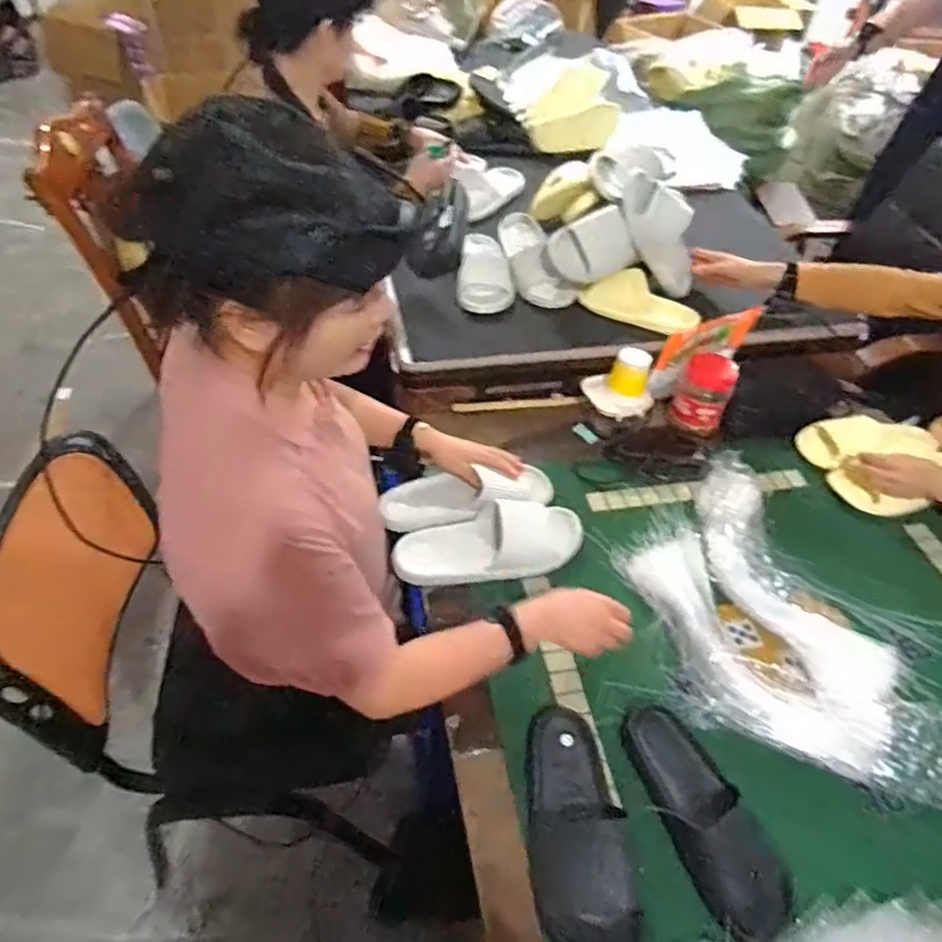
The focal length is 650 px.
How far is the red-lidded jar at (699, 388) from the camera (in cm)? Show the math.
Edge pixels: (726, 350), (694, 434)
Actual size parallel to the image plane: about 16.3 cm
Size in the image = sqrt((726 - 694)^2 + (434 - 350)^2) = 90 px
Distance = focal length * actual size / size in the image = 650 * 16.3 / 90 = 117.7 cm
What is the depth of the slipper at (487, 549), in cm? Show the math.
Edge pixels: (392, 552), (583, 531)
Actual size parallel to the image plane: about 29.1 cm
Size in the image = sqrt((583 - 392)^2 + (552 - 531)^2) = 192 px
Distance = focal length * actual size / size in the image = 650 * 29.1 / 192 = 98.5 cm
